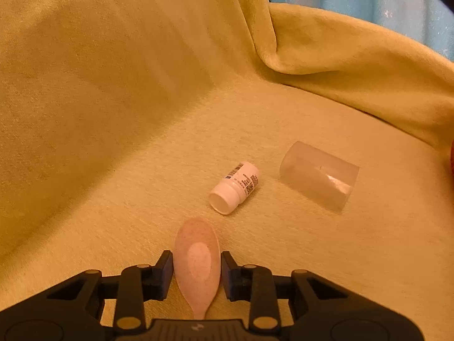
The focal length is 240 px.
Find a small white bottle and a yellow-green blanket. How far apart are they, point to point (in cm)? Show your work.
Small white bottle: pixel (234, 187), depth ≈ 19.0 cm
Yellow-green blanket: pixel (79, 141), depth ≈ 20.3 cm
Difference across the image ≈ 15.3 cm
Depth difference = 20.3 - 19.0 = 1.3 cm
Straight-line distance = √(difference across the image² + depth difference²) = √(15.3² + 1.3²) = 15.4 cm
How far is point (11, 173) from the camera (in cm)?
15.3
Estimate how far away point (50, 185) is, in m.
0.194
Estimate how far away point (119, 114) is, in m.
0.233
